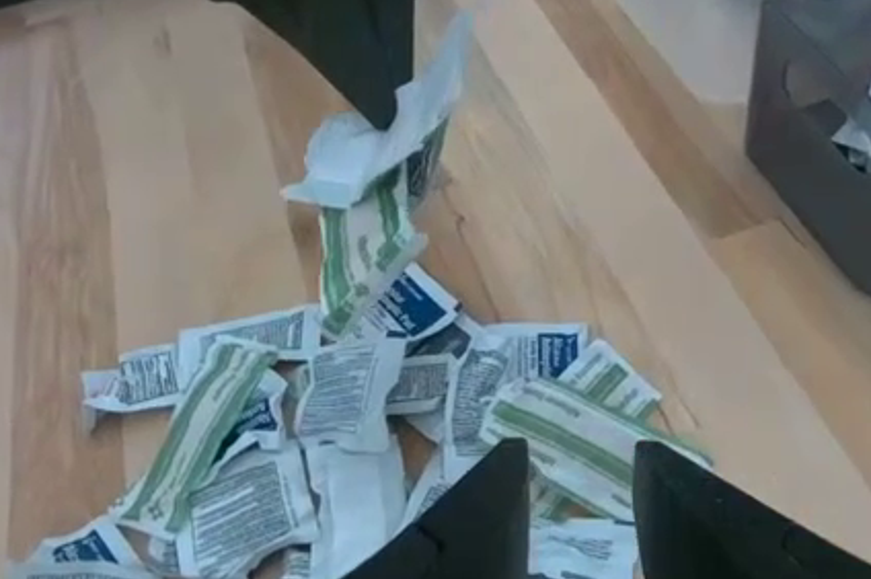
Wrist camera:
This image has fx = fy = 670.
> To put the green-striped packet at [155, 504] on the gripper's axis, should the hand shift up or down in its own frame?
down
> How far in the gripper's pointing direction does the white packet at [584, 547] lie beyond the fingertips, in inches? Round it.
about 4 inches
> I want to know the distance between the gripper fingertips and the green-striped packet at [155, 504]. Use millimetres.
about 204 millimetres
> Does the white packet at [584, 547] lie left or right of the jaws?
right
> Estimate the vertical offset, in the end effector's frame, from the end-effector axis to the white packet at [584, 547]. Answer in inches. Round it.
3 inches down
